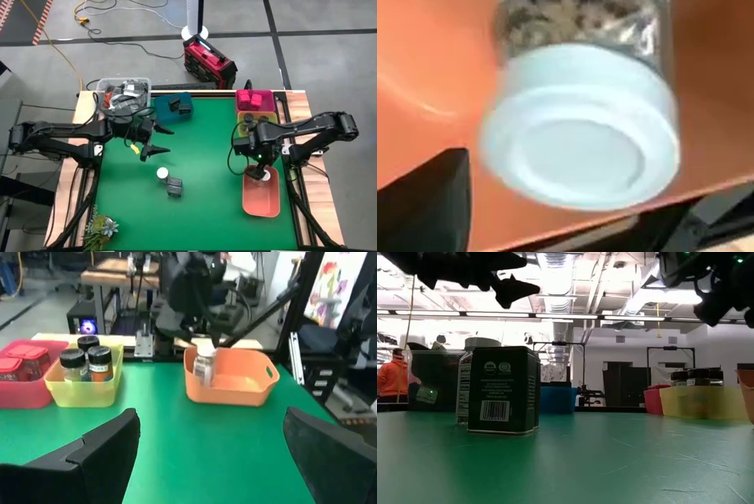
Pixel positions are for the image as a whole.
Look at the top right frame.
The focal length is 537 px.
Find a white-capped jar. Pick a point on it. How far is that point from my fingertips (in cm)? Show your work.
Where the fingertips would meet: pixel (634, 172), depth: about 10.9 cm
White-capped jar: pixel (586, 51), depth: about 11.1 cm
Ahead = object depth - fingertip depth = 11.1 - 10.9 = 0.2 cm
Right of the fingertips: about -1.0 cm
Down from the fingertips: about -2.5 cm
Total distance = sqrt(ahead^2 + right^2 + down^2) = sqrt(0.2^2 + (-1.0)^2 + (-2.5)^2) = 2.7 cm
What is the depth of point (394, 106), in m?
0.260
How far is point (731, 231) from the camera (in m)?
0.312
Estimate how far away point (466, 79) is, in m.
0.256
